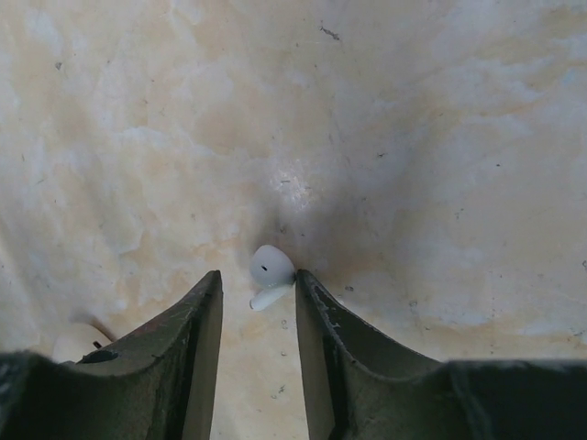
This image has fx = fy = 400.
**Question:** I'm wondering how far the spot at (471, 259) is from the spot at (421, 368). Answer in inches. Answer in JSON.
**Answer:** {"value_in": 2.7}

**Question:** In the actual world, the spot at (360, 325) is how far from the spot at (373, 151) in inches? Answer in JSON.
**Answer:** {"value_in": 2.2}

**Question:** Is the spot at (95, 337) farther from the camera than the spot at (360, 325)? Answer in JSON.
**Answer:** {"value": true}

